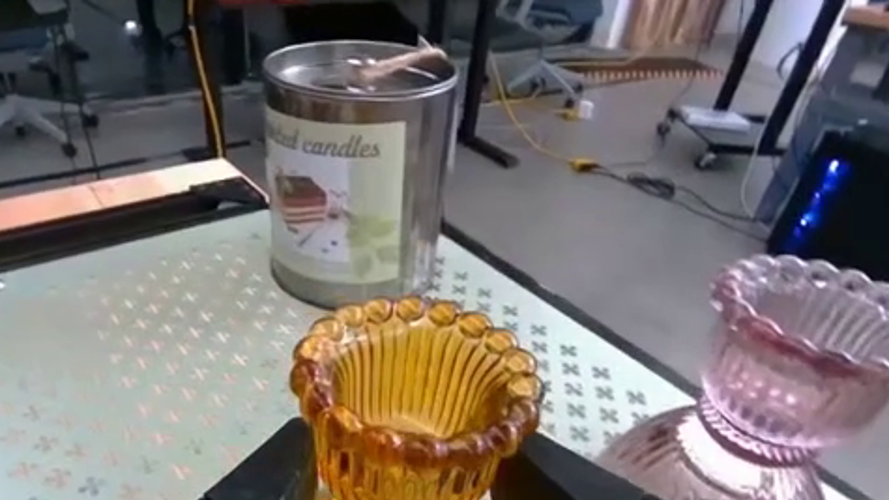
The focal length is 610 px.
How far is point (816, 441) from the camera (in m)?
0.123
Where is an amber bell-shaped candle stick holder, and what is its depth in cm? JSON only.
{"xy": [412, 441], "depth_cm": 8.5}
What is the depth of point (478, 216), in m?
2.599
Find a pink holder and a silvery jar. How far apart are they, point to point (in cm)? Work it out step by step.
Pink holder: at (766, 405), depth ≈ 12.3 cm
Silvery jar: at (354, 169), depth ≈ 22.6 cm
Gap across the image ≈ 11.4 cm
Depth gap = 22.6 - 12.3 = 10.3 cm
Total distance = sqrt(gap across the image^2 + depth gap^2) = sqrt(11.4^2 + 10.3^2) = 15.4 cm
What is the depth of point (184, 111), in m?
3.177
